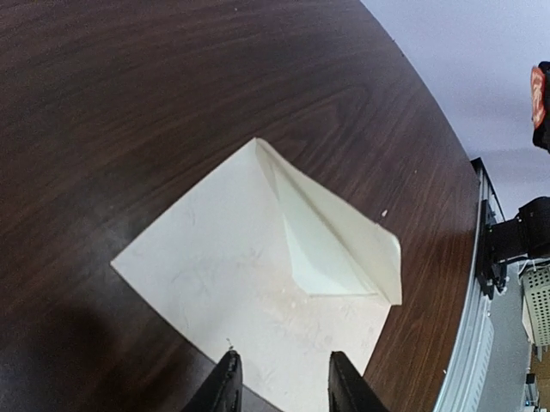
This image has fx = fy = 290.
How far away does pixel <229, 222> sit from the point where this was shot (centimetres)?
about 14.9 centimetres

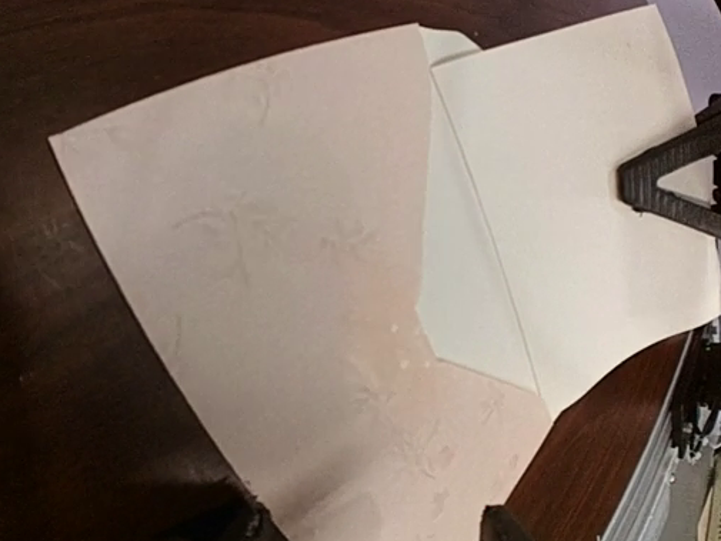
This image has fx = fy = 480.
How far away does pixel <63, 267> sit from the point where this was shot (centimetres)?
about 7.4 centimetres

